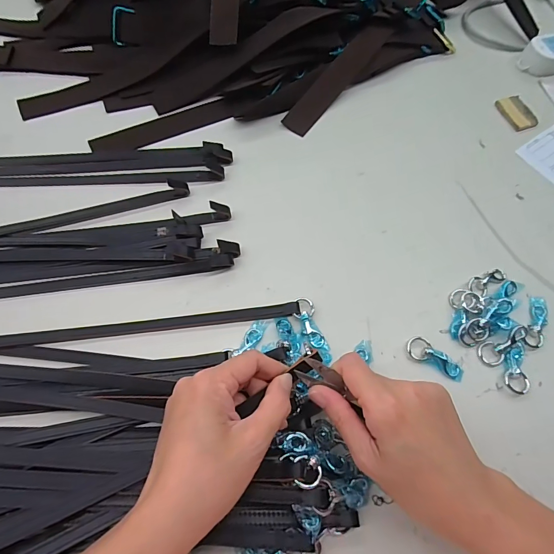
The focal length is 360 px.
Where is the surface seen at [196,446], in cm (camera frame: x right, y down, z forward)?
(-4.8, 10.0, 21.4)

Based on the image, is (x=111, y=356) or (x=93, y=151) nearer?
(x=111, y=356)

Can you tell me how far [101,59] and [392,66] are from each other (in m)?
0.410

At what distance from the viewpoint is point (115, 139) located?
0.443 m

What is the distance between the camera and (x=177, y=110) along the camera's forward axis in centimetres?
46.7

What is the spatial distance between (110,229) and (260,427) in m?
0.269

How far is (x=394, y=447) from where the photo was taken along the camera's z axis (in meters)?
0.232

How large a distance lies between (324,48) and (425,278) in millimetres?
340

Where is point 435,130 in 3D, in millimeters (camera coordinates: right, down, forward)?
(212, -196, 483)

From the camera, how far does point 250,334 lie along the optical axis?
34.0 cm

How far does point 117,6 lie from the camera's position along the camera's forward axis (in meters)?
0.478

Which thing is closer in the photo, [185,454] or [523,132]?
[185,454]

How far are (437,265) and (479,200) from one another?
4.54 inches

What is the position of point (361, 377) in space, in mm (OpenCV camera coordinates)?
(60, 71, 255)

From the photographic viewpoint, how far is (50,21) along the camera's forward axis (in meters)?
0.502

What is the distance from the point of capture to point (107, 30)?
0.494 m

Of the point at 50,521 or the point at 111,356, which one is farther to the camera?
the point at 111,356

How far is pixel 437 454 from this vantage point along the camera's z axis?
0.229 meters

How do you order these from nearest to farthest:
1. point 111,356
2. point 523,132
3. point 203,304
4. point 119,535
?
point 119,535
point 111,356
point 203,304
point 523,132

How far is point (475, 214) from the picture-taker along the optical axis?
1.391ft

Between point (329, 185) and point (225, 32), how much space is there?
0.765ft

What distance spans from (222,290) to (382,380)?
179 millimetres

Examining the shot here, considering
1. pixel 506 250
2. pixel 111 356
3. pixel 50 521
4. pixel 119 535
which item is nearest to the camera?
pixel 119 535
